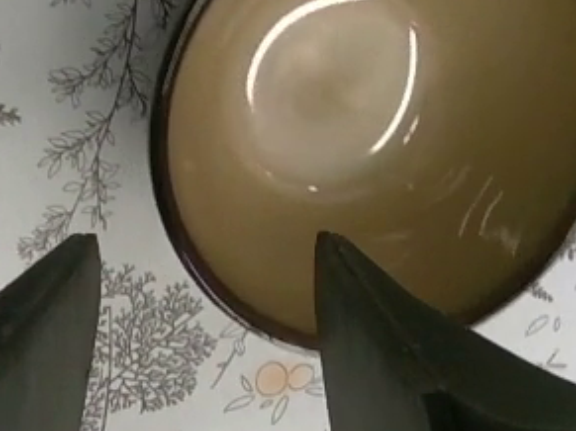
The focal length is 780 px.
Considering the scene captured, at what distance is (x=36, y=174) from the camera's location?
212 mm

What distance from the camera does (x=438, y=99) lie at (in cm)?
20.7

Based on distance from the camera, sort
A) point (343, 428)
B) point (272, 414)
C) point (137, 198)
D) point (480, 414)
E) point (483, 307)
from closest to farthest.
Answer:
point (480, 414), point (343, 428), point (483, 307), point (137, 198), point (272, 414)

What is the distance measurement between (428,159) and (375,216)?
21 millimetres

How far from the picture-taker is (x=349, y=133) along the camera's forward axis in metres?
0.21

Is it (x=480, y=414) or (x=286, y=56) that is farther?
(x=286, y=56)

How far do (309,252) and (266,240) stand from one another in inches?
0.52

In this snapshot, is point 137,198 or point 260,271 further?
point 137,198

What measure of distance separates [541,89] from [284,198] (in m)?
0.07

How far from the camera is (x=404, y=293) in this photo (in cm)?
11.2

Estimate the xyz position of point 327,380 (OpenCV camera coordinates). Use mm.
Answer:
(6, 28, 136)

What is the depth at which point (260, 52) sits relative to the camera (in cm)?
19.8

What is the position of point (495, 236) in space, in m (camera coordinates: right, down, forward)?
(0.052, 0.005, 0.201)

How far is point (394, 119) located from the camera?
209mm

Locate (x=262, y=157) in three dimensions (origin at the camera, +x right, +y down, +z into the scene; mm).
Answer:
(-7, -15, 204)

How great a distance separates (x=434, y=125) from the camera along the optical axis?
0.21m

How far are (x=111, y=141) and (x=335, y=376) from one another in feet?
0.37

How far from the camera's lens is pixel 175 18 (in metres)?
0.21

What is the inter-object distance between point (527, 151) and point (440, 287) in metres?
0.04

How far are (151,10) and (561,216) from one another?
0.12 m

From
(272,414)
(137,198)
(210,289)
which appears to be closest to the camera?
(210,289)

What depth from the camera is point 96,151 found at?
215 mm

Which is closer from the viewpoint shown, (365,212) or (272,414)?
(365,212)
